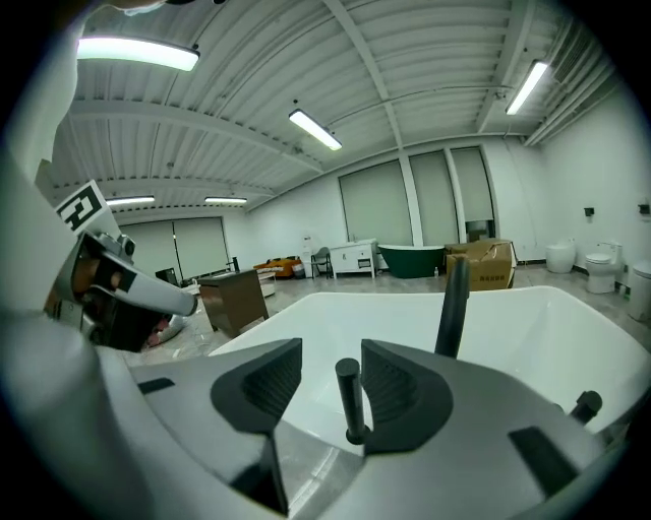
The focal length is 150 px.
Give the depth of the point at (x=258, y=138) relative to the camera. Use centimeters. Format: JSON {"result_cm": 197.8}
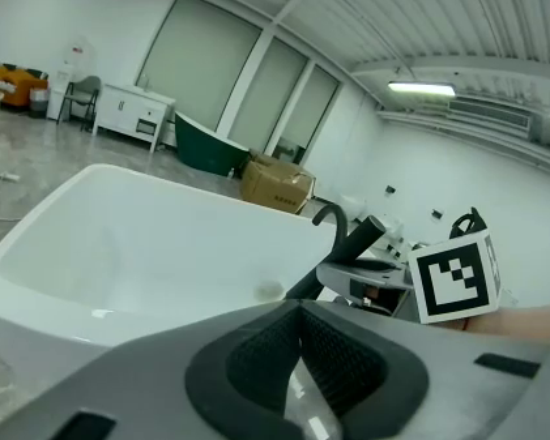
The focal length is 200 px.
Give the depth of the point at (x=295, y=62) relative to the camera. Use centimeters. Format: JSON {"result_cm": 307.3}
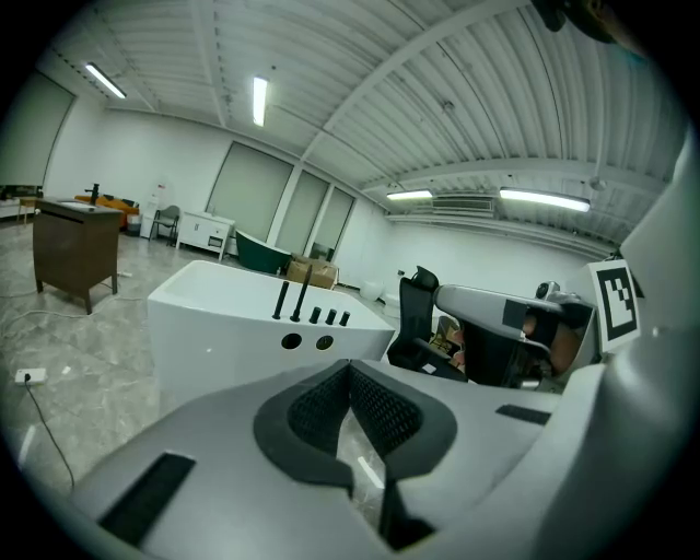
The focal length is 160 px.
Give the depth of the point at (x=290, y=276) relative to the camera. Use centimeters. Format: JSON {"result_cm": 300.4}
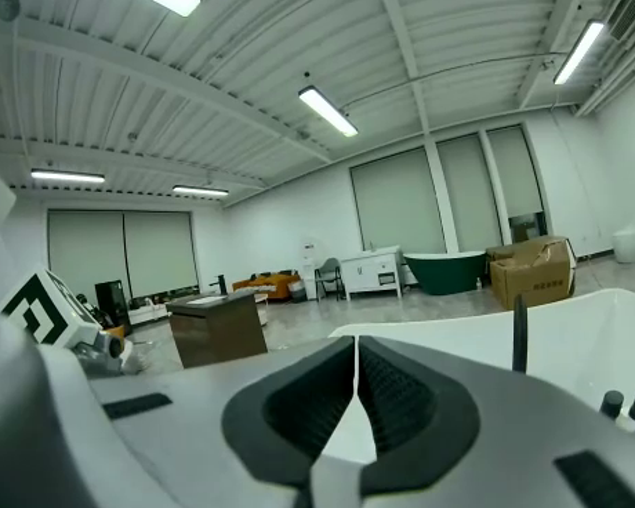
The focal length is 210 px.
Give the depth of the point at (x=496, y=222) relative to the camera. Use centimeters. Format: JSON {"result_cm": 273.6}
